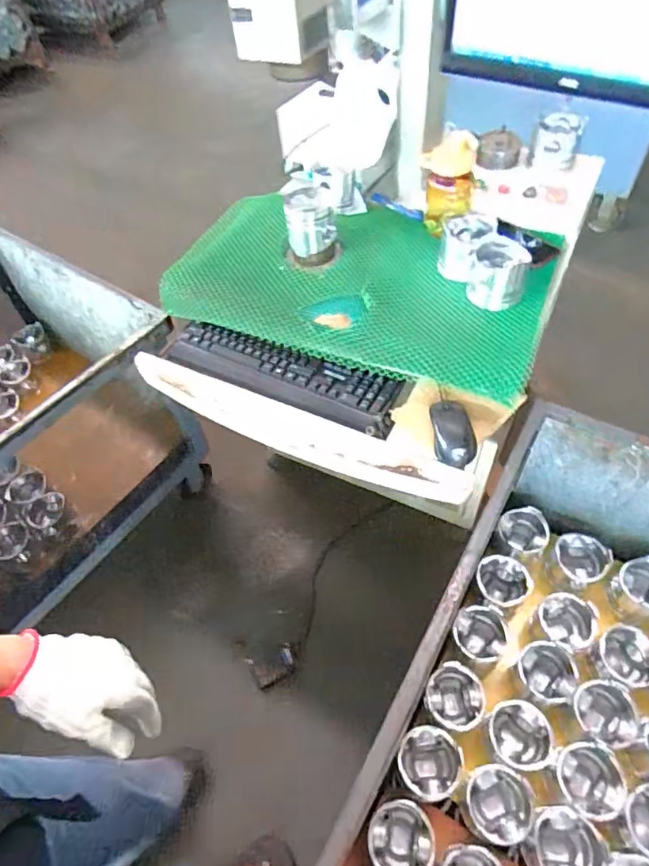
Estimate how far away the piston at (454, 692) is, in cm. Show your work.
Endpoints: (457, 660), (457, 732)
Actual span ≈ 11.3 cm
Span in the image = 732 - 660 = 72 px
Focal length ≈ 510 px
Distance from the camera = focal length · actual span / span in the image = 510 · 11.3 / 72 = 80.0 cm
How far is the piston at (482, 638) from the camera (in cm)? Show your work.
Endpoints: (480, 605), (480, 663)
Actual span ≈ 9.8 cm
Span in the image = 663 - 605 = 58 px
Distance from the camera = focal length · actual span / span in the image = 510 · 9.8 / 58 = 86.2 cm
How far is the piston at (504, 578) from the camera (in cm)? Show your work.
Endpoints: (476, 582), (533, 582)
Actual span ≈ 10.1 cm
Span in the image = 533 - 476 = 57 px
Distance from the camera = focal length · actual span / span in the image = 510 · 10.1 / 57 = 90.4 cm
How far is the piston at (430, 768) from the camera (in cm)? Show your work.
Endpoints: (429, 725), (429, 802)
Actual span ≈ 11.5 cm
Span in the image = 802 - 725 = 77 px
Distance from the camera = focal length · actual span / span in the image = 510 · 11.5 / 77 = 76.2 cm
